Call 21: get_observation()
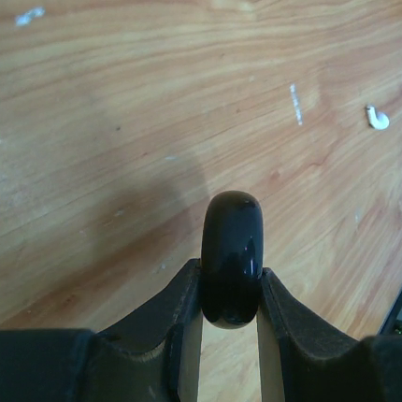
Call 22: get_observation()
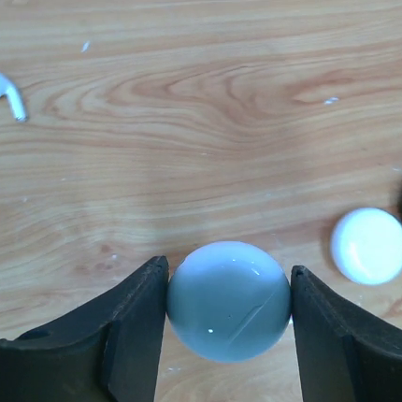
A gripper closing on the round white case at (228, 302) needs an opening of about 5 centimetres.
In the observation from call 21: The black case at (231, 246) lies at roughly 11 centimetres from the camera.
